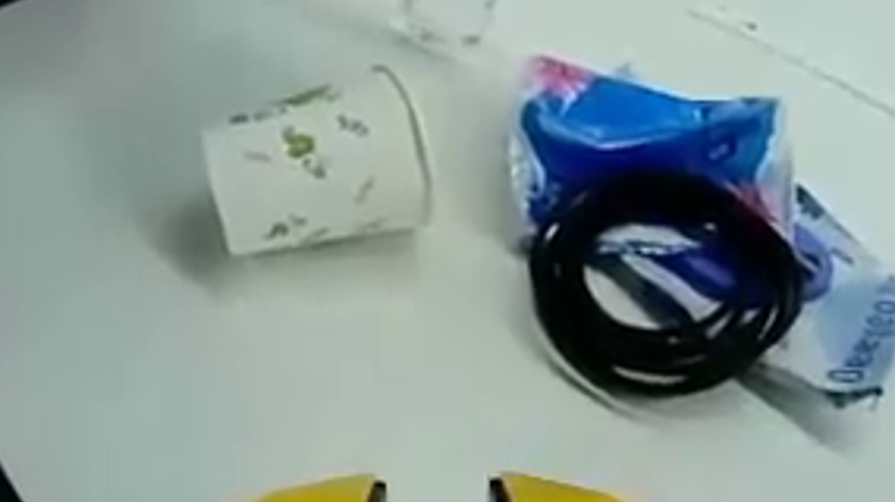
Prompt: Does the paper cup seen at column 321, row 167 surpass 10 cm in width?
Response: no

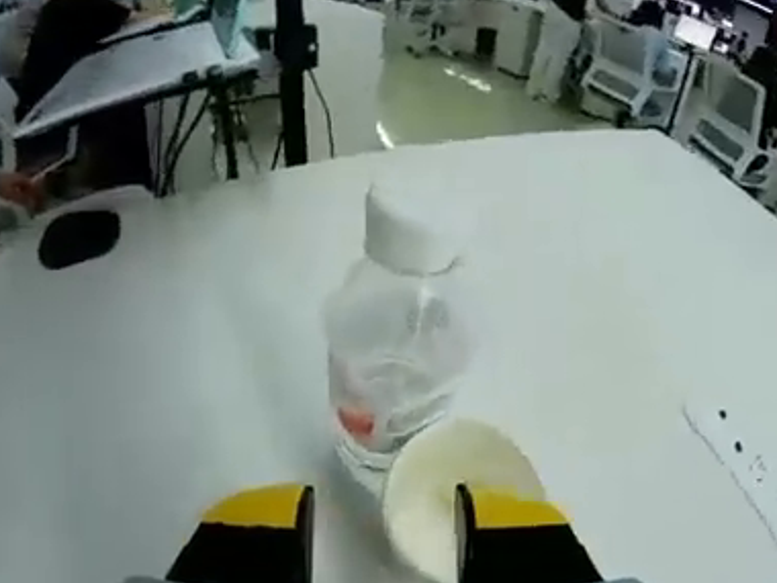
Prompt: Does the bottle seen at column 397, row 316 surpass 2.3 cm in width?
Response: yes

